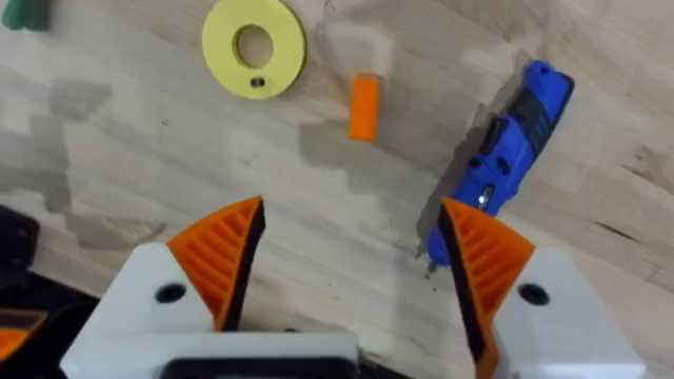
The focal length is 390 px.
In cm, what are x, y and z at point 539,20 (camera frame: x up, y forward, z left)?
(14.2, 33.5, -17.3)

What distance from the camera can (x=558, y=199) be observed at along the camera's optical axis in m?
0.396

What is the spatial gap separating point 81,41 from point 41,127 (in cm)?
10.3

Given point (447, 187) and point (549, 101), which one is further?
point (447, 187)

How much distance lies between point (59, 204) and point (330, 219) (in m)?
0.296

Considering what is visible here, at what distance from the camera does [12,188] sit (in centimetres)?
41.4

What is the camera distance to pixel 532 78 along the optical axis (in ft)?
1.074

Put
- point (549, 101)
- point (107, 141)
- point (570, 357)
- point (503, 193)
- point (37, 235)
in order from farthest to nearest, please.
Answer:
point (37, 235), point (107, 141), point (503, 193), point (549, 101), point (570, 357)

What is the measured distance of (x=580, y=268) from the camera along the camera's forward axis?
42.6 cm

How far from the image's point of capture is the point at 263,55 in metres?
0.351

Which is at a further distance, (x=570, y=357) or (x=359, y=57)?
(x=359, y=57)

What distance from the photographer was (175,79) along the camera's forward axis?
364mm

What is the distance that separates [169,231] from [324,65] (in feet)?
0.820

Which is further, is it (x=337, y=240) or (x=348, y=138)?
(x=337, y=240)

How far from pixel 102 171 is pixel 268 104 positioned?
192 mm

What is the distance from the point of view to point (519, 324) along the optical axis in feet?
0.357

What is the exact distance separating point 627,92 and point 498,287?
1.090ft

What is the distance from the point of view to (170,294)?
0.120 m

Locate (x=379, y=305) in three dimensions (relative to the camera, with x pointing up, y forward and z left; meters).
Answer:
(-0.144, 0.454, -0.045)

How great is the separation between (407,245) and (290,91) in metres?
0.206

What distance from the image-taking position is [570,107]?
14.24 inches

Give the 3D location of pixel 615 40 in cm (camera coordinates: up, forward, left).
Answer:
(12.7, 34.0, -24.3)

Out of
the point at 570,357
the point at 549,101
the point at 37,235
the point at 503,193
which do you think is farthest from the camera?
the point at 37,235
